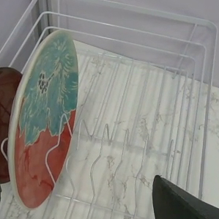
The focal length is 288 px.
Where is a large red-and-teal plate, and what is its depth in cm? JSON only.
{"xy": [45, 120], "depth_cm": 37.8}
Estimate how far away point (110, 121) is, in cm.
50.6
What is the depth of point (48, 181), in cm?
39.5
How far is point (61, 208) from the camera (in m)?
0.427
